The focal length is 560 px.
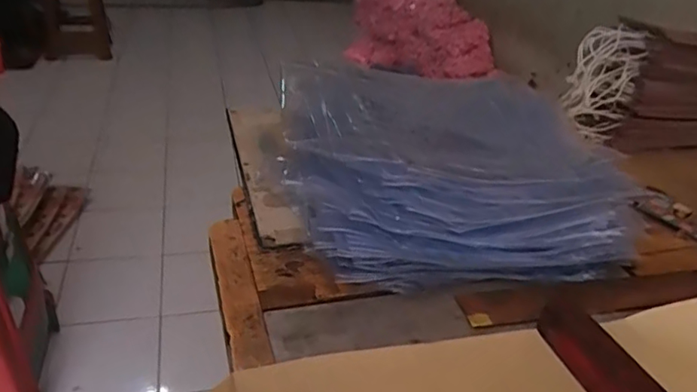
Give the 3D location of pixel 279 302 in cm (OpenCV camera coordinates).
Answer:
(-6.5, 10.0, 53.2)

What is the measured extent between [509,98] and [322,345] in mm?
516

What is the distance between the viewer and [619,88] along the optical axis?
36.04 inches

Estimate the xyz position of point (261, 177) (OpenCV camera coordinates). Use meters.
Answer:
(-0.113, -0.024, 0.734)

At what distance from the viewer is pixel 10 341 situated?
4.748ft

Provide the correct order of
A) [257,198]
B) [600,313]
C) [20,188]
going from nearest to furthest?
[600,313], [257,198], [20,188]

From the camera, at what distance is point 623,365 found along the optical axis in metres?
0.366

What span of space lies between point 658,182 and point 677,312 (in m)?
0.340

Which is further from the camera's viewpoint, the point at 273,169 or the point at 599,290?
the point at 273,169

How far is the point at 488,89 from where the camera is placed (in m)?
0.854

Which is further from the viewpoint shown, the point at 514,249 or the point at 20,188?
the point at 20,188

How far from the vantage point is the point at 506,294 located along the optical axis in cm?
57.2

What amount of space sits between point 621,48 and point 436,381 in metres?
0.694

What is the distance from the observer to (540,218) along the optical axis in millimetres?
579

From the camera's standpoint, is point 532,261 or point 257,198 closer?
point 532,261

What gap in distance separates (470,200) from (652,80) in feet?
1.647

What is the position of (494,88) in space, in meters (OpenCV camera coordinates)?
(0.221, -0.162, 0.851)

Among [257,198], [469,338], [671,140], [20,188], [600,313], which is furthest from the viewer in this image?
[20,188]

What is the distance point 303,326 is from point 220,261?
12.5 centimetres

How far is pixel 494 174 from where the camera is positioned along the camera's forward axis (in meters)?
0.632

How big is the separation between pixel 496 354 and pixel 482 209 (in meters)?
0.151

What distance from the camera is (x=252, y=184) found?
2.361 ft

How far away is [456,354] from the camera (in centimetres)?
48.6
